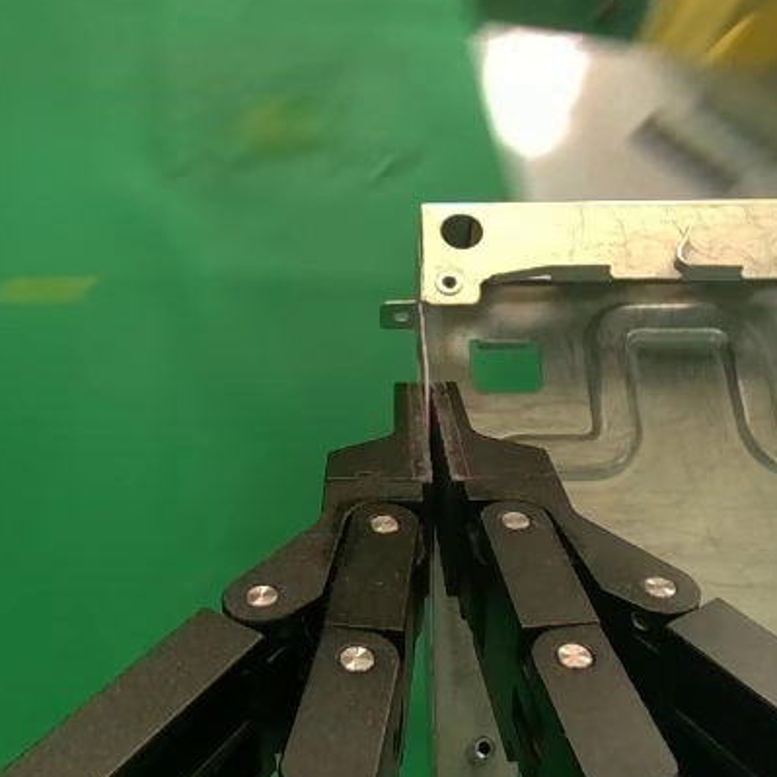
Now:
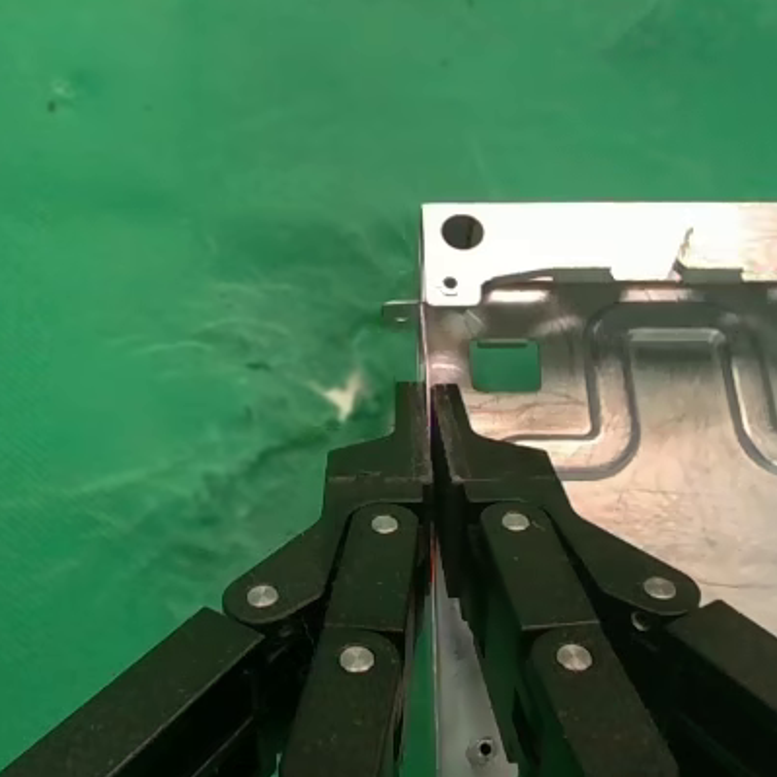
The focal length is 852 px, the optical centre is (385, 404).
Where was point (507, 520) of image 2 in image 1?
on the gripper
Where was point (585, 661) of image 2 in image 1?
on the gripper
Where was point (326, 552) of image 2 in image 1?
on the gripper
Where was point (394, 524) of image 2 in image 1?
on the gripper
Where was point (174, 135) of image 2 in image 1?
hidden
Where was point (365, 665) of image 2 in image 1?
on the gripper
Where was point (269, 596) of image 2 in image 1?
on the gripper
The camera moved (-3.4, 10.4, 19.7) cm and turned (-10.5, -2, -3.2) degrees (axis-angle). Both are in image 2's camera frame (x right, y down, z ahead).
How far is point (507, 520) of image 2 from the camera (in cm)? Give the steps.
Match in image 1: it moves with the camera, so can't triangulate
Estimated depth: about 11.4 cm
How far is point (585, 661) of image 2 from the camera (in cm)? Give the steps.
Match in image 1: it moves with the camera, so can't triangulate
Estimated depth: about 8.8 cm
